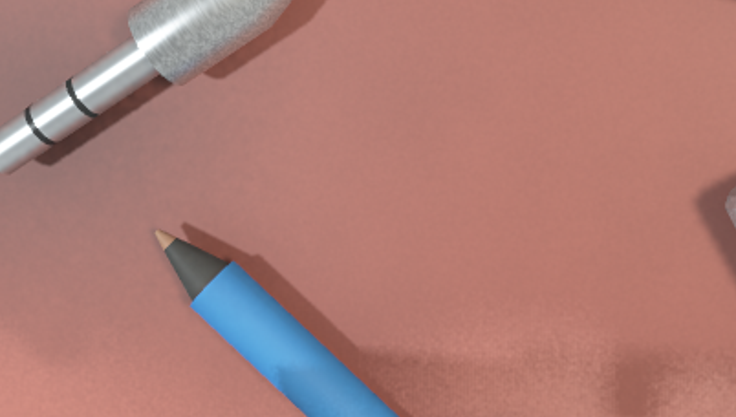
(1) Tell me how far into the scene the plug seen at (162, 42) sits, measured from the camera. Roughly is fine.
Solution: About 160 mm.
(2) How far is the spot at pixel (244, 13) from me, looking through this camera? Roughly is fine.
Solution: About 158 mm.
(3) Depth reading at the spot at pixel (215, 408)? Roughly is fine.
Solution: About 183 mm.
